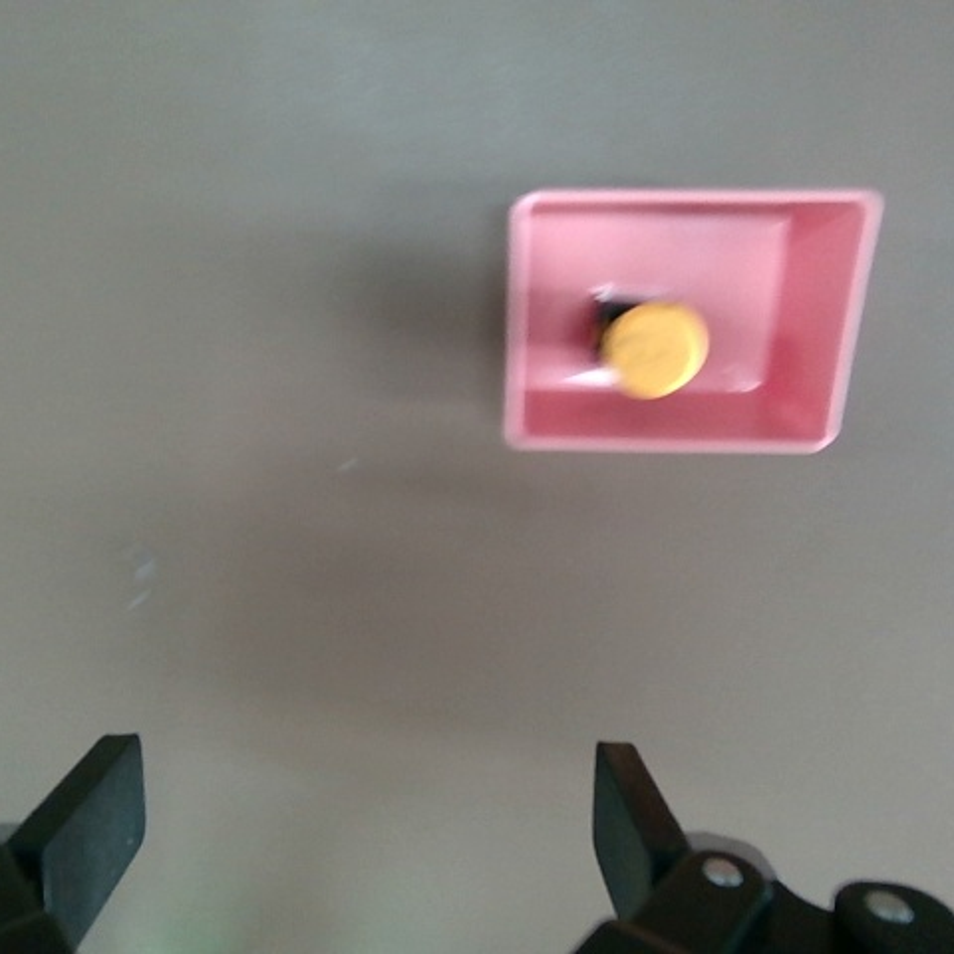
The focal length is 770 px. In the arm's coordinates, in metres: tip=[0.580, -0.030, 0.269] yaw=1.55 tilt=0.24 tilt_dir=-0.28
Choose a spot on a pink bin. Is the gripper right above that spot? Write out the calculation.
Pink bin: pixel (539, 338)
Where the gripper would land: (430, 420)
Gap right in the image ~ 0.057 m
Gap up in the image ~ 0.044 m
Image right, in the arm's axes = (cos(yaw), sin(yaw)) = (cos(1.55), sin(1.55)) = (0.021, 1.000)
Image up, in the arm's axes = (-sin(yaw), cos(yaw)) = (-1.000, 0.021)
Move = gap right * image right + gap up * image up = 0.057 * (0.021, 1.000) + 0.044 * (-1.000, 0.021) = (-0.043, 0.058) m
Goal = tip + move = (0.580, -0.030) + (-0.043, 0.058) = (0.537, 0.028) m
Distance to move = sqrt((-0.043)**2 + 0.058**2) = 0.072 m
Lined up (within 0.02 m)? 0.072 >= 0.02, so no
